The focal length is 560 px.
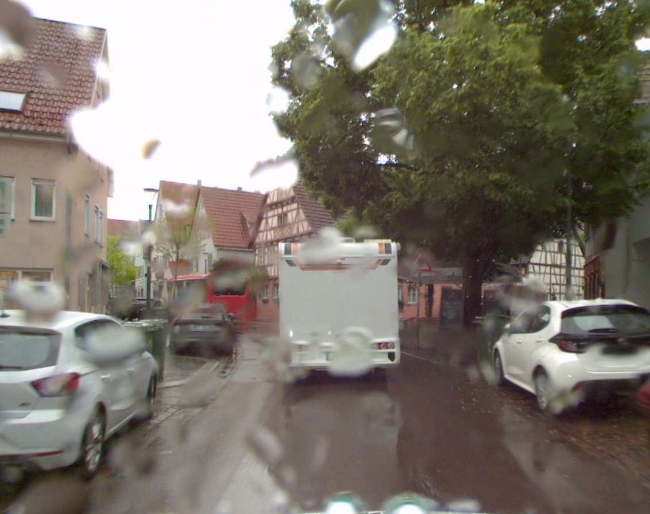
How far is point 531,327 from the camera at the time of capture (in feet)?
25.7

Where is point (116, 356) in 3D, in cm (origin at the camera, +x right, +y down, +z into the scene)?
(-214, 104, 597)

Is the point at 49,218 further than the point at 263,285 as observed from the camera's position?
No

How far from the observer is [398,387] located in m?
9.81

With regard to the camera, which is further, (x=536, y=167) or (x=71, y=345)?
(x=536, y=167)

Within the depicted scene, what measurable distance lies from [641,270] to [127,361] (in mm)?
15262

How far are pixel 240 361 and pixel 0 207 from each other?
6951mm

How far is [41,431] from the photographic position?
452 centimetres

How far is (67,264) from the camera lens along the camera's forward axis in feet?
60.6

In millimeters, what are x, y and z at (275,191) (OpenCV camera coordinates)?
(-3081, -4248, 38399)

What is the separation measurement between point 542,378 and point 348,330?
13.0 feet

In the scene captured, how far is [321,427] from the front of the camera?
9834 millimetres

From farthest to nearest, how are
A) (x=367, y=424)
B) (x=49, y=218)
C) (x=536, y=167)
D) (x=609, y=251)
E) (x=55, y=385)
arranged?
(x=49, y=218) → (x=609, y=251) → (x=536, y=167) → (x=367, y=424) → (x=55, y=385)

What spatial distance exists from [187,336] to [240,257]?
33762mm

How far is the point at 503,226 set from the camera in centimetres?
1554

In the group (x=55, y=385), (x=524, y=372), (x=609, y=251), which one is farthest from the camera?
(x=609, y=251)

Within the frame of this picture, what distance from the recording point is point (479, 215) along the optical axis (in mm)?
15173

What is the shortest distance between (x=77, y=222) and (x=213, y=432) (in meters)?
14.5

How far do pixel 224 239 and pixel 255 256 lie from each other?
26.8ft

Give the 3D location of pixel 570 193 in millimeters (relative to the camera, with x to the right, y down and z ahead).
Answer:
(5501, -1371, 12112)

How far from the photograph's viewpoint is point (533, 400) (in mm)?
7818

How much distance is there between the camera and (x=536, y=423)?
7.44 metres

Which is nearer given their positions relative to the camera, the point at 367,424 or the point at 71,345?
the point at 71,345
